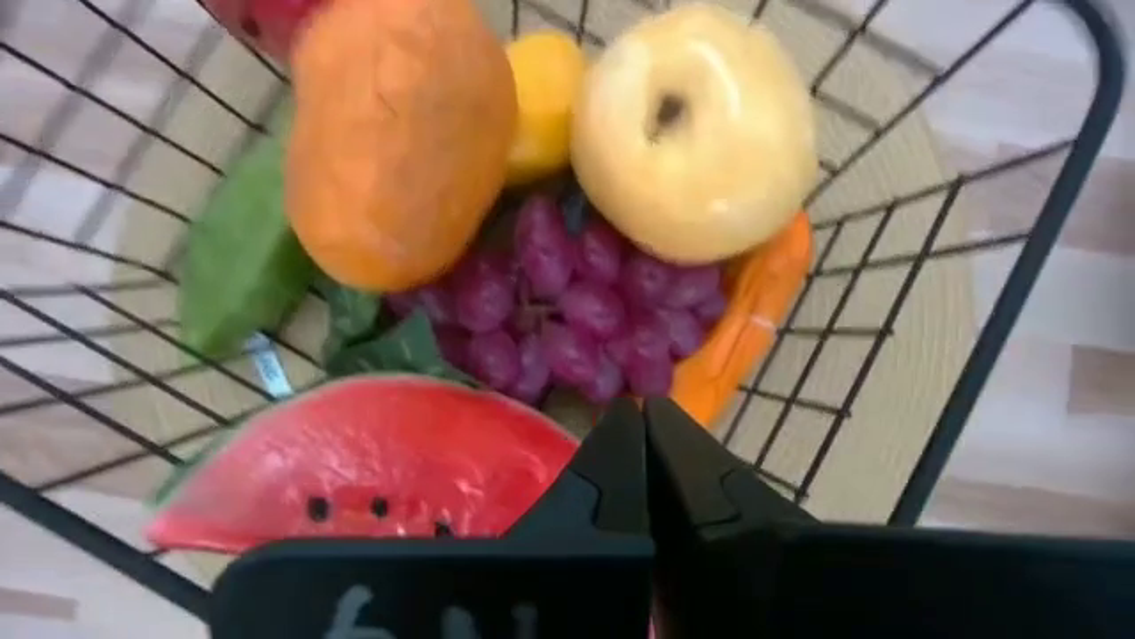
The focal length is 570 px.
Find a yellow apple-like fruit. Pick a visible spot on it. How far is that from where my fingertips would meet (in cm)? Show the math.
Where the fingertips would meet: pixel (630, 418), depth ≈ 10.9 cm
Yellow apple-like fruit: pixel (692, 125), depth ≈ 16.3 cm
Ahead = object depth - fingertip depth = 16.3 - 10.9 = 5.4 cm
Right of the fingertips ≈ 2.3 cm
Down from the fingertips ≈ -7.4 cm
Total distance = sqrt(ahead^2 + right^2 + down^2) = sqrt(5.4^2 + 2.3^2 + (-7.4)^2) = 9.4 cm
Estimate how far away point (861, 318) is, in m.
0.262
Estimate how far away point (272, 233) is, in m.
0.196
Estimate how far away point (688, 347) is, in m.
0.202
